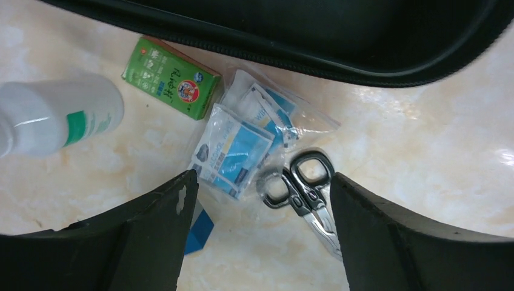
Input: What's the camera's distance to the white bottle, in inches?
Output: Roughly 5.9 inches from the viewpoint.
Input: Please report the left/right offset of the green box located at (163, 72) from the gripper. I need it in inches.
Output: Estimate: 2.6 inches to the left.
Input: Could you estimate how far the green box is from the camera, in inches?
Output: Roughly 6.9 inches from the viewpoint.
